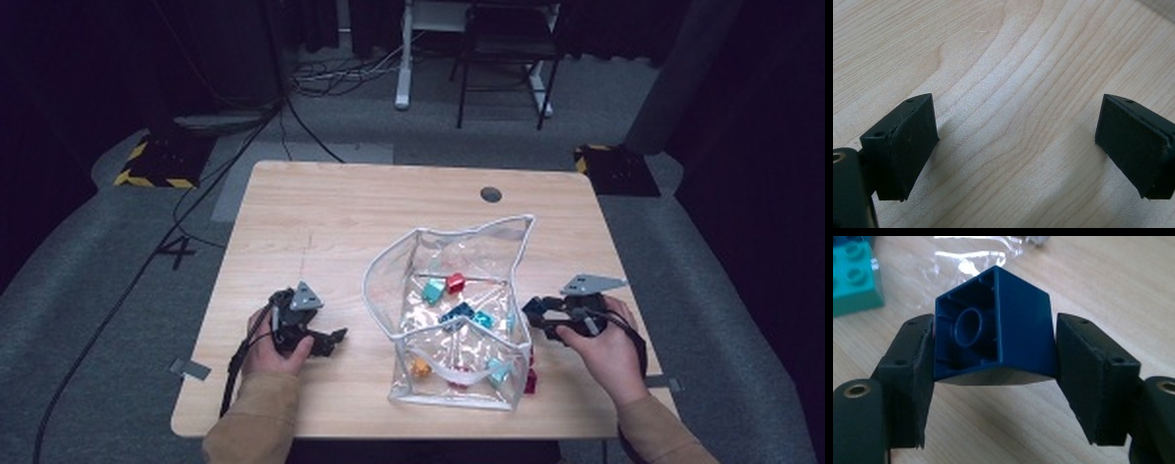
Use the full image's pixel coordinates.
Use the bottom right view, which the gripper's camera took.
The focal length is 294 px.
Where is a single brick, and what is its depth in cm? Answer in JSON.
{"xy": [995, 331], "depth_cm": 8.9}
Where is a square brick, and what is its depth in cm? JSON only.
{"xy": [845, 278], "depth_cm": 14.7}
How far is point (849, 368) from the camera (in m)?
0.147
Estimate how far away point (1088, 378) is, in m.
0.077
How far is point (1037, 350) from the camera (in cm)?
9.1
